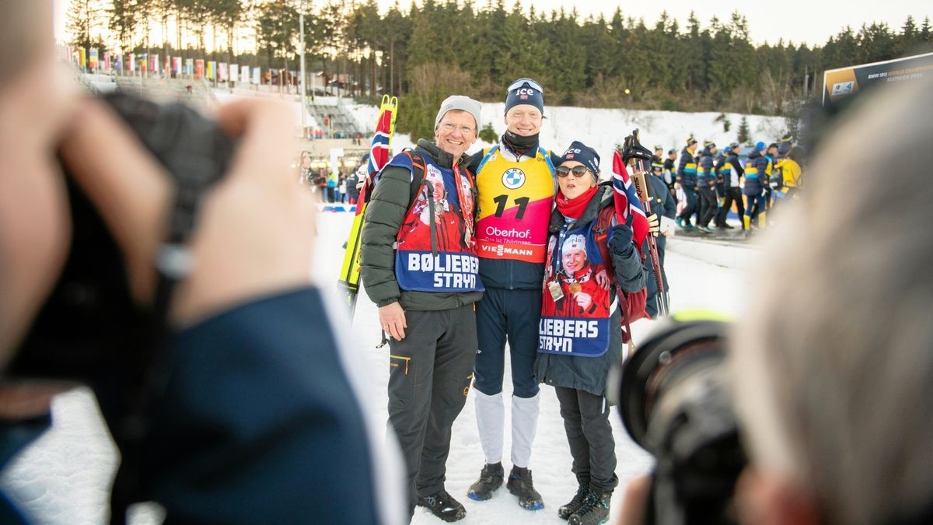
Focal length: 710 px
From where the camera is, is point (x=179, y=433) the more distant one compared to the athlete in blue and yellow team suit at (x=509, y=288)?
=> no
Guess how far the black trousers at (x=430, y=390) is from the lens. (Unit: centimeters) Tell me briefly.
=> From the viewpoint of this photo, the black trousers at (x=430, y=390) is 278cm away.
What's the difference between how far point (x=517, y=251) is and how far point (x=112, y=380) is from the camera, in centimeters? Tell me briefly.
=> Compared with point (x=112, y=380), point (x=517, y=251) is farther from the lens by 211cm.
